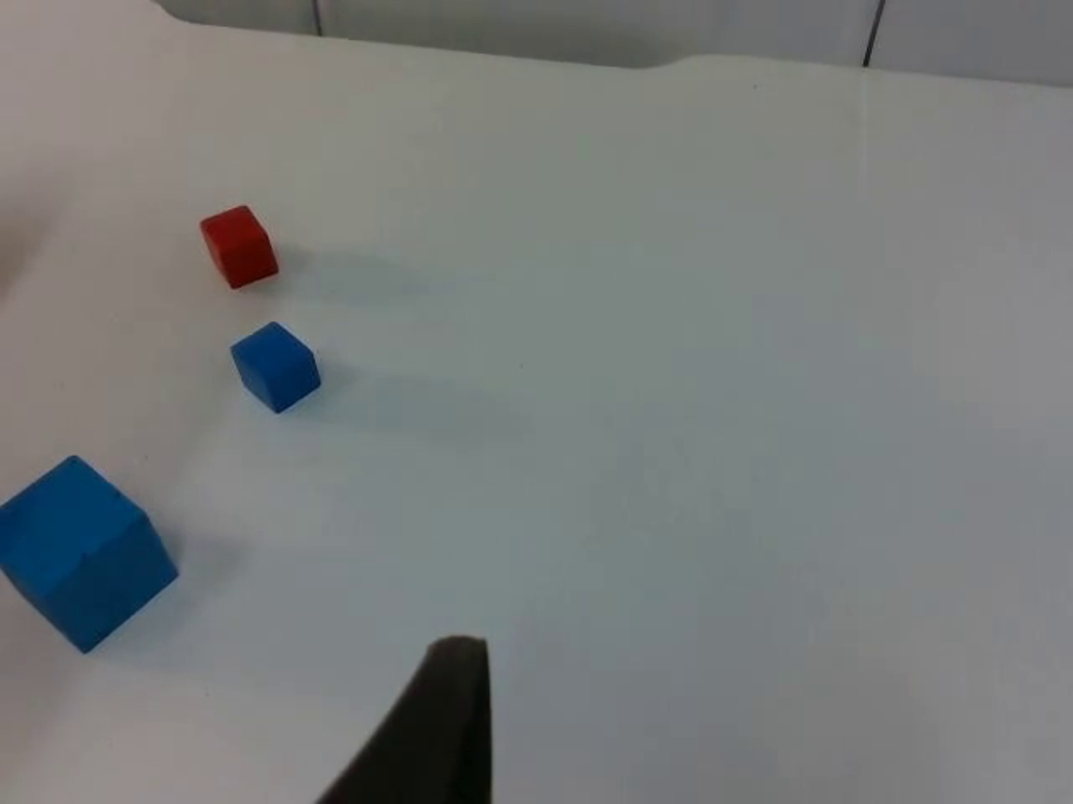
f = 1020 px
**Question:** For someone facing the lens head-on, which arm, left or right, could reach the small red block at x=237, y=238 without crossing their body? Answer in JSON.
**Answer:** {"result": "right"}

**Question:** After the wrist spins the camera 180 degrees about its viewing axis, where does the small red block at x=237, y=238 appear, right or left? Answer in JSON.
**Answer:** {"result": "right"}

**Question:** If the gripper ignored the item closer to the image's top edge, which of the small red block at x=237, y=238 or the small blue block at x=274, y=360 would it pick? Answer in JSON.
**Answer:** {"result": "the small blue block"}

